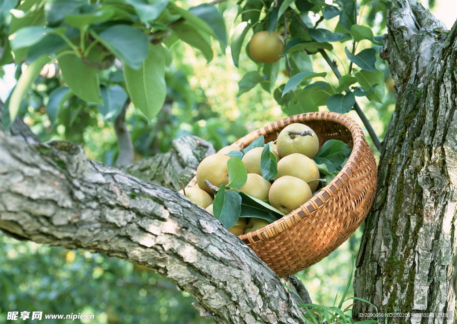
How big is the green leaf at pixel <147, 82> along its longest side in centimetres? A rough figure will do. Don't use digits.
twelve centimetres
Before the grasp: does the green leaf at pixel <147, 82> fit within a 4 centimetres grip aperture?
nope
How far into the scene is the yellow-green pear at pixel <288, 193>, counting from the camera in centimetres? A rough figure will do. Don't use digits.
one hundred seven centimetres
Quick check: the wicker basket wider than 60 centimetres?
nope
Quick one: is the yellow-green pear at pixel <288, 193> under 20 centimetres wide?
yep
